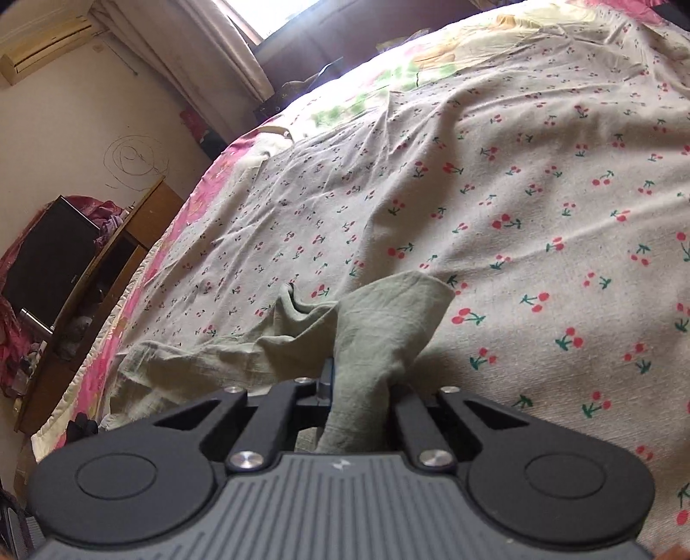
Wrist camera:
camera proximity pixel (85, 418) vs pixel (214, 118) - pixel (85, 418)
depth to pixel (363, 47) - 1.51 m
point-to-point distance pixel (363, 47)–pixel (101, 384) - 2.02 m
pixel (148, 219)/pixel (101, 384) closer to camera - pixel (101, 384)
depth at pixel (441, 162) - 0.25 m
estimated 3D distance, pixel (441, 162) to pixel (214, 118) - 2.34 m
